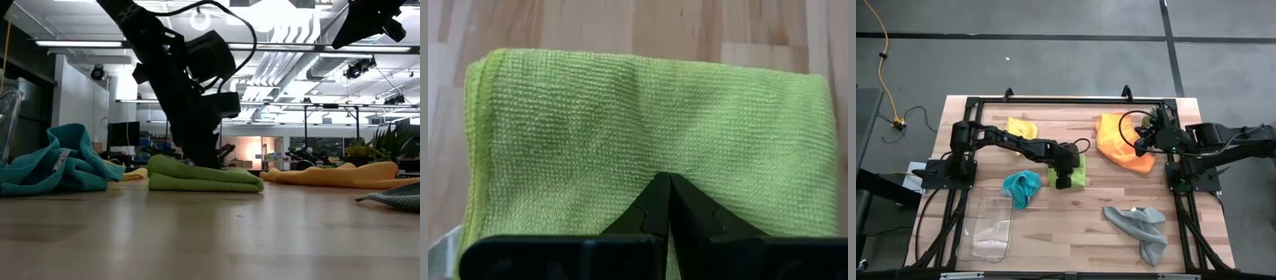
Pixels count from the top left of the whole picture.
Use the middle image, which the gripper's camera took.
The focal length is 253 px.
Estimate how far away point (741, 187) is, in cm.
10.4
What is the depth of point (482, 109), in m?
0.097
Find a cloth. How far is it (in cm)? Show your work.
Pixel: (648, 140)
Edge pixels: (468, 154), (837, 150)
Size in the image = √((837 − 468)² + (154 − 150)²) = 369 px
Real size ≈ 14.9 cm
Distance from the camera = focal length × real size ÷ size in the image = 253 × 14.9 ÷ 369 = 10.2 cm
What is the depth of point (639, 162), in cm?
10.6
